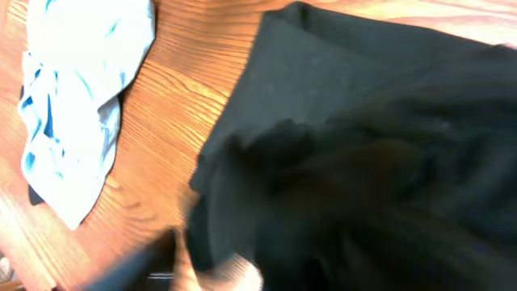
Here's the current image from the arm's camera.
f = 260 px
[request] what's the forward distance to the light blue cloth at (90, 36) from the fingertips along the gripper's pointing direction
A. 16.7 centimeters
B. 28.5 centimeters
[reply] B
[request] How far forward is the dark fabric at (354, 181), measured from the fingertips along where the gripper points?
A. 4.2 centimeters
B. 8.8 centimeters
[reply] B
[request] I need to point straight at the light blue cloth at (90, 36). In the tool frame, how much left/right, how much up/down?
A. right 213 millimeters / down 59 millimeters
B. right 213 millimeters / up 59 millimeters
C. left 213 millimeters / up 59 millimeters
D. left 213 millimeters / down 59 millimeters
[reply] C
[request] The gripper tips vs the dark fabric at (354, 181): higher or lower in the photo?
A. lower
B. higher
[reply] A
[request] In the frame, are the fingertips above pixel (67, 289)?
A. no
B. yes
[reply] B
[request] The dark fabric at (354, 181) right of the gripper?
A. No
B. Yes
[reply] B
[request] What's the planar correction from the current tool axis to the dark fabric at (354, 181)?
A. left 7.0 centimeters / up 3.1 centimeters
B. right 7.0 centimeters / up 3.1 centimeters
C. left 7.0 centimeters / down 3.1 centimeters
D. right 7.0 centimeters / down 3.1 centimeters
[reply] D
